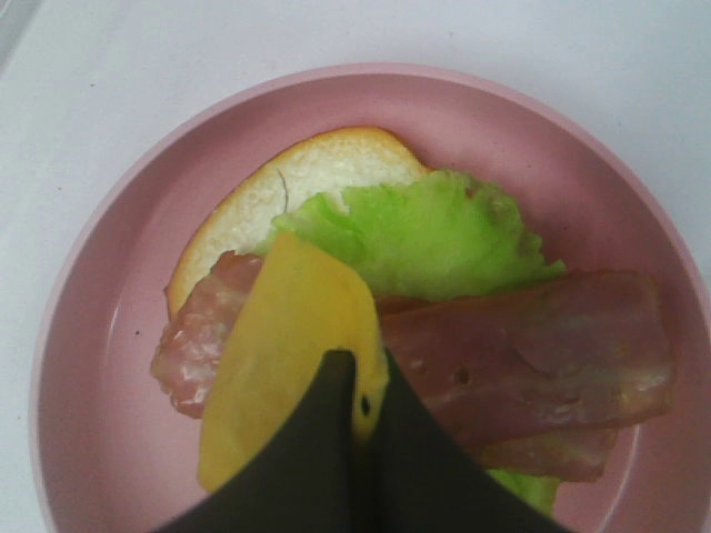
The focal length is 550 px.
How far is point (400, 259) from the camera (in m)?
0.168
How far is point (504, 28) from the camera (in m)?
0.193
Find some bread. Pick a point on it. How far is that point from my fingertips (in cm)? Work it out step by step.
Where the fingertips would meet: pixel (356, 390), depth ≈ 12.0 cm
Bread: pixel (363, 156), depth ≈ 17.3 cm
Forward = object depth - fingertip depth = 17.3 - 12.0 = 5.3 cm
Right of the fingertips ≈ 0.2 cm
Down from the fingertips ≈ -5.9 cm
Straight-line distance = √(forward² + right² + down²) = √(5.3² + 0.2² + (-5.9)²) = 7.9 cm
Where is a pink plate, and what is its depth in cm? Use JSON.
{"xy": [114, 452], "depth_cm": 18.8}
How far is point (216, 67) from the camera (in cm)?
19.8
